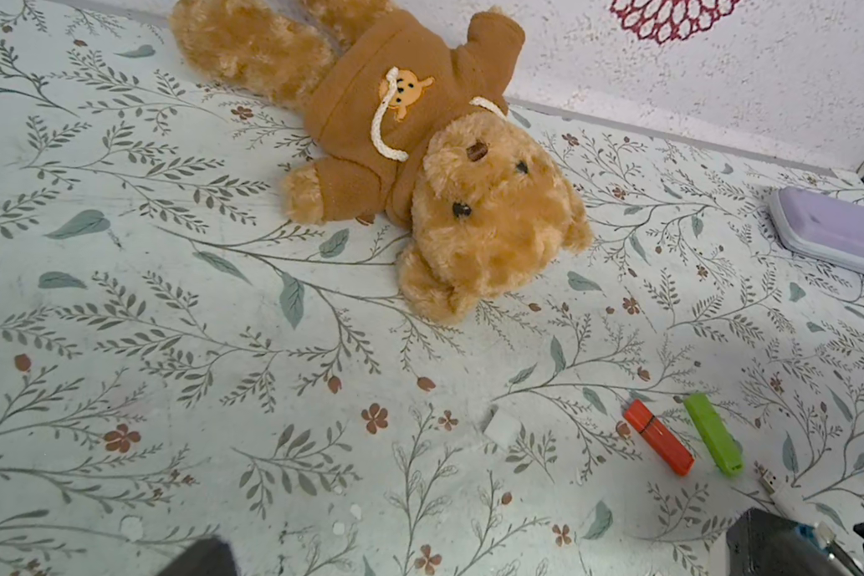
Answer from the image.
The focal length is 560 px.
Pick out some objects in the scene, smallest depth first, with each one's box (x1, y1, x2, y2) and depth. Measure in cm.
white eraser: [482, 406, 522, 447]; 36.5 cm
red marker cap: [623, 400, 695, 477]; 39.2 cm
green marker cap: [683, 393, 744, 476]; 40.9 cm

